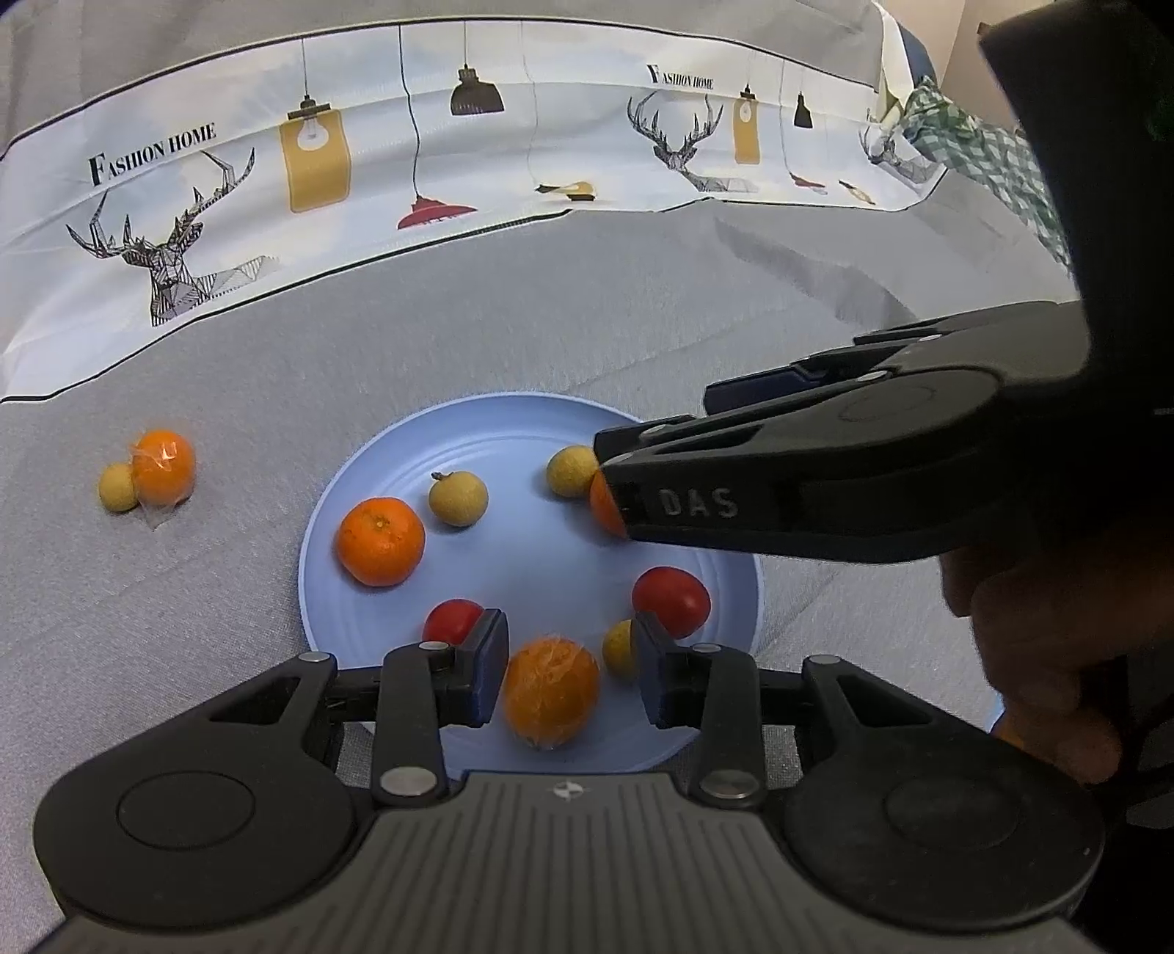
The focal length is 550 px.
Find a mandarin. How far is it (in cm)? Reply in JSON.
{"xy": [380, 541], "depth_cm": 21.4}
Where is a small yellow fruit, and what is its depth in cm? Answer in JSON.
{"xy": [118, 486], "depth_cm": 21.6}
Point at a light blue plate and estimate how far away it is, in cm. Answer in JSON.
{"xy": [513, 557], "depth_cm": 24.8}
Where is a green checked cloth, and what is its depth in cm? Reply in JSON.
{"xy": [976, 147], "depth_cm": 73.9}
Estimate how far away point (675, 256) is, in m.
0.46
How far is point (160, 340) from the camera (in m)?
0.31
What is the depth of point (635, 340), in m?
0.37
